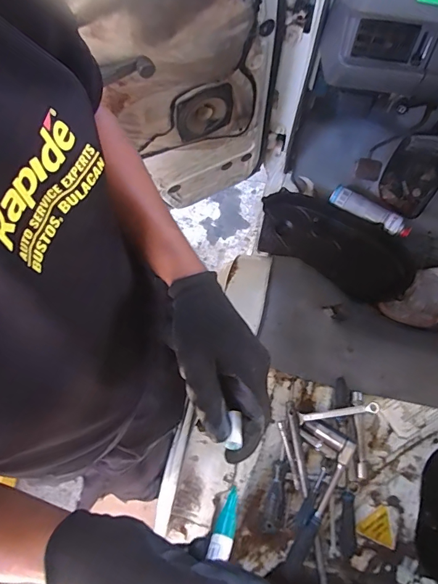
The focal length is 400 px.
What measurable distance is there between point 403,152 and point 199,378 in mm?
863

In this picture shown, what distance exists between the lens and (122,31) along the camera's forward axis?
0.592 metres

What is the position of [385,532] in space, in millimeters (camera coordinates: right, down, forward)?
(284, 410, 676)

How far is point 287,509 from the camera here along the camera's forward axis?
70.0cm

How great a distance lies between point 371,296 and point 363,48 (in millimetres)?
616

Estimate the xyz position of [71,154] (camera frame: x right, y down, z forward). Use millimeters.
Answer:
(-94, -87, 251)

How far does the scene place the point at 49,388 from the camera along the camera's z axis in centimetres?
30.4

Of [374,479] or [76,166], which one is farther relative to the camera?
[374,479]

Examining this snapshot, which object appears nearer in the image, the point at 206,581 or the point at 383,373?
the point at 206,581

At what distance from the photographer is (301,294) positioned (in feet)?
2.778

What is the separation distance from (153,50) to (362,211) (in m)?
0.655

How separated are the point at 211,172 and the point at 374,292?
1.725ft

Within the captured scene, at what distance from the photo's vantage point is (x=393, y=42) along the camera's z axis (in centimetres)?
54.9

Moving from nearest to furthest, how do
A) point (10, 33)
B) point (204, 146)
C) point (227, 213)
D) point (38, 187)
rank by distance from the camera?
point (10, 33)
point (38, 187)
point (204, 146)
point (227, 213)

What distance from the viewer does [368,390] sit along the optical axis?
0.748m

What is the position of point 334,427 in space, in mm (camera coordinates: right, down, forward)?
(212, 249, 729)

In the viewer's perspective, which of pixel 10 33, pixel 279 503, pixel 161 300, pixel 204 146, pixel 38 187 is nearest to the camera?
pixel 10 33

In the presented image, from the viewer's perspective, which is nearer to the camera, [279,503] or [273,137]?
[279,503]

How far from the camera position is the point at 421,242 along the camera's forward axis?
107.6 centimetres

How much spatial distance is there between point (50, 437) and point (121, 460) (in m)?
0.190

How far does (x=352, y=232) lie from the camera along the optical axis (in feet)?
3.484

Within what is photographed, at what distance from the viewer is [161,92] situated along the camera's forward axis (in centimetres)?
73.3

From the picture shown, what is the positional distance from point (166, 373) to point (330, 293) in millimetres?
458
